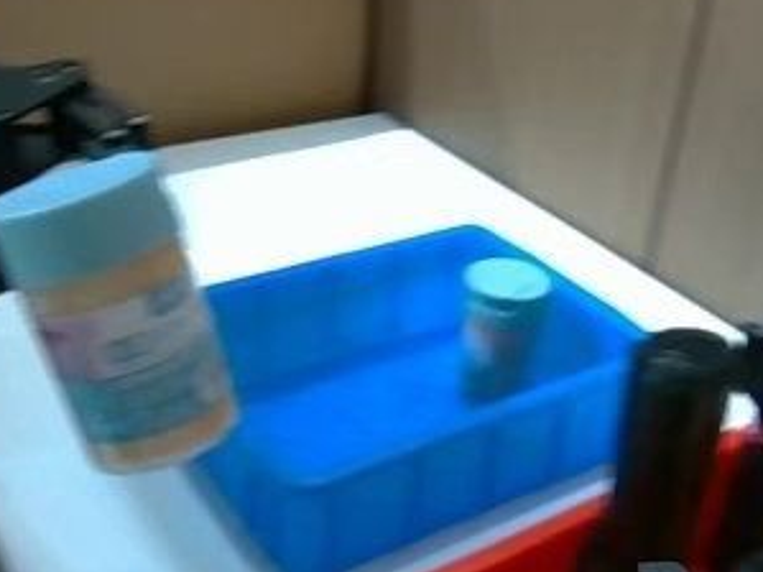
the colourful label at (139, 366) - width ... 4cm
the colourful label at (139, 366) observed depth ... 27cm
